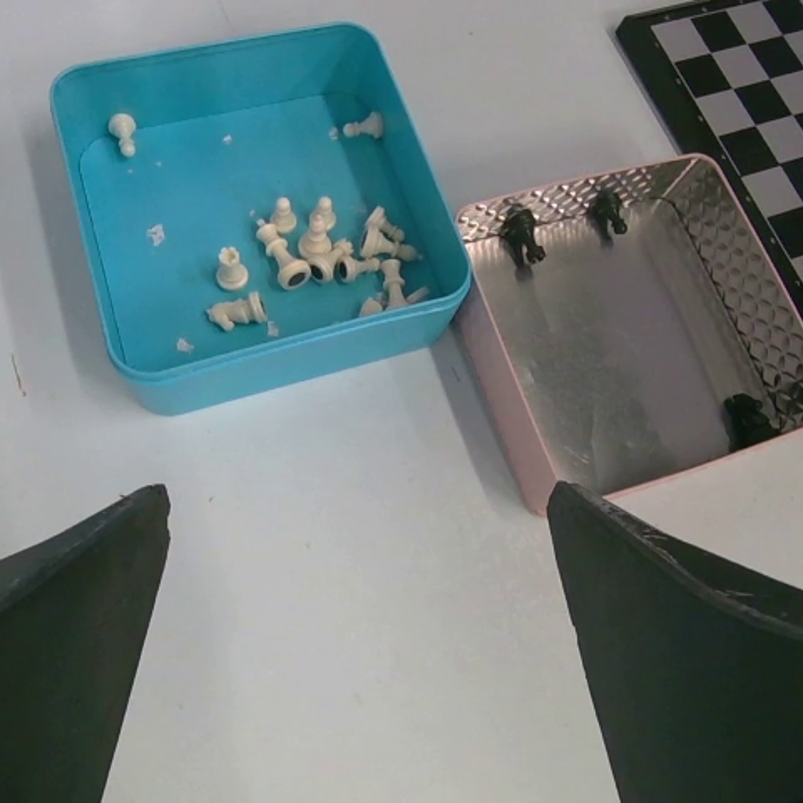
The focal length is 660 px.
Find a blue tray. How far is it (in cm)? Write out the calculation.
Position in the image: (236, 117)
Endpoints: (226, 42), (305, 377)
Apparent size = sqrt((305 - 226)^2 + (377 - 42)^2) = 344 px
True size ≈ 19.5 cm
Distance = focal length * true size / apparent size = 660 * 19.5 / 344 = 37.4 cm
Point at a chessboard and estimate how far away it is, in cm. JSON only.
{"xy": [775, 87], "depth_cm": 44.8}
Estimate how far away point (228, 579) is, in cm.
32.7
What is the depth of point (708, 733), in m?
0.080
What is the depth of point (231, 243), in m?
0.380
